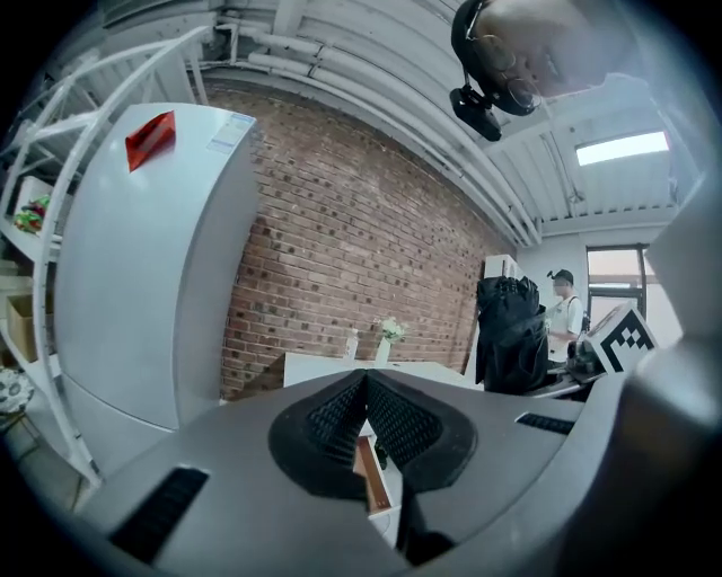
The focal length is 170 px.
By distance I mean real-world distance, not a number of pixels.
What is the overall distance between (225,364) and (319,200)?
1097mm

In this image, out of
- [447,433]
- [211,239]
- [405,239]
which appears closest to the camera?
[447,433]

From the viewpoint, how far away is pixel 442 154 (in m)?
1.20

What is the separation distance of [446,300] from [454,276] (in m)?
0.25

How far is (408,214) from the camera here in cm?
124.5

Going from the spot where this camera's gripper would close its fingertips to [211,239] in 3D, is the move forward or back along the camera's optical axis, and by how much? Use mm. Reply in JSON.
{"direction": "forward", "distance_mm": 266}

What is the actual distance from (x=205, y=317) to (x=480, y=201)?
2.53m

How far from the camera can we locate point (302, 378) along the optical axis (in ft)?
2.20

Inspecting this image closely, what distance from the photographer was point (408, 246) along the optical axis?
1.25 metres

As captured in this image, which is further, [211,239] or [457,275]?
[457,275]

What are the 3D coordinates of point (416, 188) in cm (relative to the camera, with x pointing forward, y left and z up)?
(128.4, -45.4, 83.7)

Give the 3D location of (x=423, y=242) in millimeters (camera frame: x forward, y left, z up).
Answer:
(1315, -492, 366)

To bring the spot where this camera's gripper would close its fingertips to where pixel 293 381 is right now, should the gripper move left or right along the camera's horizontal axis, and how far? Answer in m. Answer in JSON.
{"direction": "left", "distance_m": 0.289}

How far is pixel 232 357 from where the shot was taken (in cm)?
76.5

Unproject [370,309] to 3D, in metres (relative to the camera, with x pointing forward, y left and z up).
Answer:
(1.120, -0.052, -0.142)

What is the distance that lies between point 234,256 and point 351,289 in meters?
0.66

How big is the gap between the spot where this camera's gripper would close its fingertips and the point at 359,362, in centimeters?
103.0

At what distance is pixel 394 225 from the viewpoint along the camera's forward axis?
1187 millimetres

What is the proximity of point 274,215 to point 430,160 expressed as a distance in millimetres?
1489

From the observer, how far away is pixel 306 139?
0.88 m

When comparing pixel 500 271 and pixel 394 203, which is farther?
pixel 500 271

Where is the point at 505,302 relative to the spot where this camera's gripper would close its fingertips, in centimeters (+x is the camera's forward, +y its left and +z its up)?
(4.7, -15.1, 3.7)

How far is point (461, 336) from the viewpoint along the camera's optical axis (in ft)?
5.24

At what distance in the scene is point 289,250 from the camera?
2.928 ft

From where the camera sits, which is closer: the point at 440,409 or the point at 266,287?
the point at 440,409

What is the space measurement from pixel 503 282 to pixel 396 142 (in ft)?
5.29

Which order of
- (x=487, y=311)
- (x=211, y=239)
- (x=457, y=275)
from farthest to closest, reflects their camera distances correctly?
(x=457, y=275), (x=211, y=239), (x=487, y=311)
